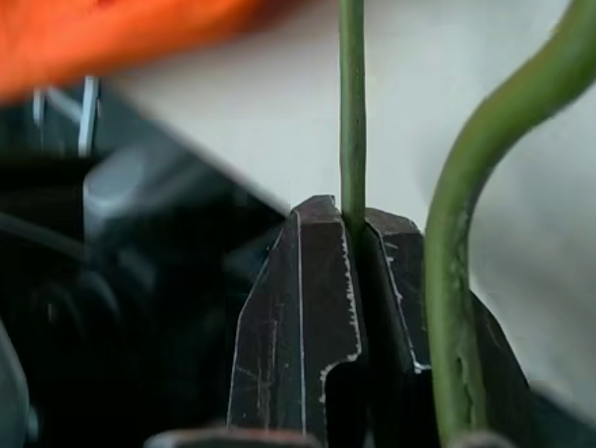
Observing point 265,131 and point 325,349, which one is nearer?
point 325,349

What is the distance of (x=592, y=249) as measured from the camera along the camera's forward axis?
0.12 m

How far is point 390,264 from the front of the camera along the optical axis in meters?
0.07

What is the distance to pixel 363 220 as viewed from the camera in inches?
3.24

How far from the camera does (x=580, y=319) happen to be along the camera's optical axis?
0.408 feet

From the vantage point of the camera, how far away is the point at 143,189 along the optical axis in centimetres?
47.9

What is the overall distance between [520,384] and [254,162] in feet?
0.37

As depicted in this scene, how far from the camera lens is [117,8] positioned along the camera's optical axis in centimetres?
16.4

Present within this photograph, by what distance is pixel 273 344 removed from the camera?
6.2 centimetres

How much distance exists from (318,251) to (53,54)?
0.522 feet

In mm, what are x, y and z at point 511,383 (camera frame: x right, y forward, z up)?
(22, 57, -17)

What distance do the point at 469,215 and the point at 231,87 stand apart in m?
0.12

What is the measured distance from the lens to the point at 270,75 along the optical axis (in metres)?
0.15

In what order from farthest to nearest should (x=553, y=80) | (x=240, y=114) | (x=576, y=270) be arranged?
(x=240, y=114), (x=576, y=270), (x=553, y=80)

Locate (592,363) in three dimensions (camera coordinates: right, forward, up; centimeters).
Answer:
(6.8, 12.4, -3.2)

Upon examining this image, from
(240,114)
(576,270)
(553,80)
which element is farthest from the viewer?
(240,114)

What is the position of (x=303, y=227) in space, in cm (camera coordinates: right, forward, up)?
(0.1, 7.5, 0.0)

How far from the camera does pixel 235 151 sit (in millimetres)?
164

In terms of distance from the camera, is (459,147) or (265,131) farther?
(265,131)

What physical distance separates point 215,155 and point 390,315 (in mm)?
119

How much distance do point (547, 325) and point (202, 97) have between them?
0.386 ft

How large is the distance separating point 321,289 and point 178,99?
0.13 m
